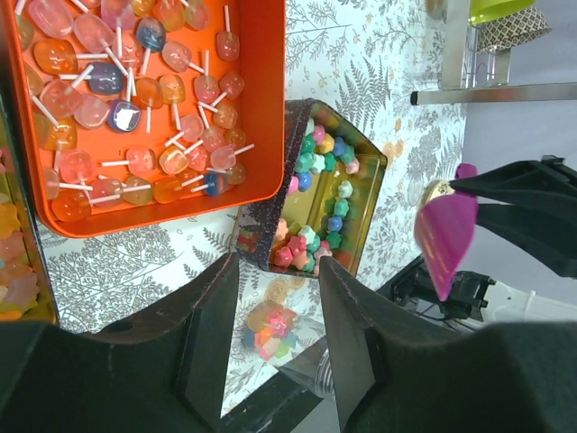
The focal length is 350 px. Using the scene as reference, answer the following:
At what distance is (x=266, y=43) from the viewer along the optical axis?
28.8 centimetres

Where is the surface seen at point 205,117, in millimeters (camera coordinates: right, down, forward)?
(-65, -86, 299)

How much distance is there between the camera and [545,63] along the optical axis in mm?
710

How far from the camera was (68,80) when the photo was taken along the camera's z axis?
224mm

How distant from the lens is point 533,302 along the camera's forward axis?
582mm

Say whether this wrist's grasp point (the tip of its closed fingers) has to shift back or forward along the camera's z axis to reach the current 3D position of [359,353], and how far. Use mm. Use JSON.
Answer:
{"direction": "back", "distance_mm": 78}

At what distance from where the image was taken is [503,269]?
89.1 centimetres

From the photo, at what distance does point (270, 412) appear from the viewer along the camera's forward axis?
0.465 meters

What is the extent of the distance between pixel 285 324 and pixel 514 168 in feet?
0.931

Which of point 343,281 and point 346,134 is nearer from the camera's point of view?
point 343,281

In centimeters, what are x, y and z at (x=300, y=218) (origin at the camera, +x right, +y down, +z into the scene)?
(2.3, -0.1, 42.8)

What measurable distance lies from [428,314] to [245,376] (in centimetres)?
51.5

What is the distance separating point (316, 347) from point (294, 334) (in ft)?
0.095

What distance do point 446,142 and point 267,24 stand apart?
1.900ft

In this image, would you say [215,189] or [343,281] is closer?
[343,281]

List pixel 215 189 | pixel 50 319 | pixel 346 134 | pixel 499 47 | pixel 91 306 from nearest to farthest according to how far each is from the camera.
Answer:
pixel 50 319
pixel 91 306
pixel 215 189
pixel 346 134
pixel 499 47

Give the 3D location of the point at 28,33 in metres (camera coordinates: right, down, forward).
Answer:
(-0.147, -0.108, 0.203)

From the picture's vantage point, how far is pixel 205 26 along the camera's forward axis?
282 millimetres

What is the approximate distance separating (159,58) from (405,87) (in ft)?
1.386

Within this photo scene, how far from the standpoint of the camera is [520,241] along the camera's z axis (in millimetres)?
335

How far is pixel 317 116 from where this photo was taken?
0.374 metres

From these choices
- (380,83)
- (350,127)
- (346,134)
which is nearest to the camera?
(350,127)

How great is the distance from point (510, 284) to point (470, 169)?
25.75 inches

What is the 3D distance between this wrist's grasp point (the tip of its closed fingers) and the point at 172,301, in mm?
63

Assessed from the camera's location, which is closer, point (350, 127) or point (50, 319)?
point (50, 319)

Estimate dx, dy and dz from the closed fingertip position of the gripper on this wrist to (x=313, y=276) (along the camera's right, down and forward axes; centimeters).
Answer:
(3.7, 4.6, 25.2)

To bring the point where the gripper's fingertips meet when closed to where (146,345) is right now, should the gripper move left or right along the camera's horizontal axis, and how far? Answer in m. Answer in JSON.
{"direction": "left", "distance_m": 0.018}
